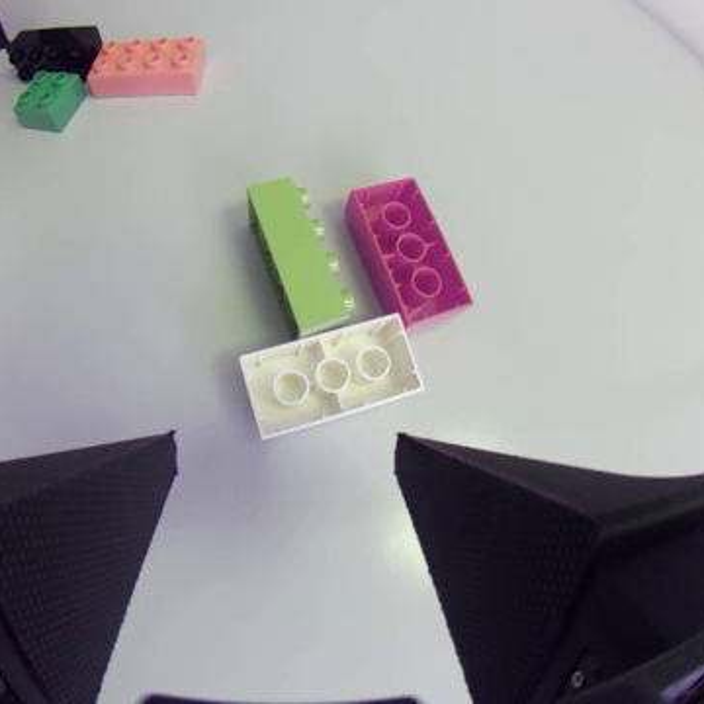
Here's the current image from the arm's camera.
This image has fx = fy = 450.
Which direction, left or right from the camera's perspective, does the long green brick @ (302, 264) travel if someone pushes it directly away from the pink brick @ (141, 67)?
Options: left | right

right

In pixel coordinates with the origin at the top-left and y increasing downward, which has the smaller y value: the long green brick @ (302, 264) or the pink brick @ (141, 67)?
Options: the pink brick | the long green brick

the pink brick

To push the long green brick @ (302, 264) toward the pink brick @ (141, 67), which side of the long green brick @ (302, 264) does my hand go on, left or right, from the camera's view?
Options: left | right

right

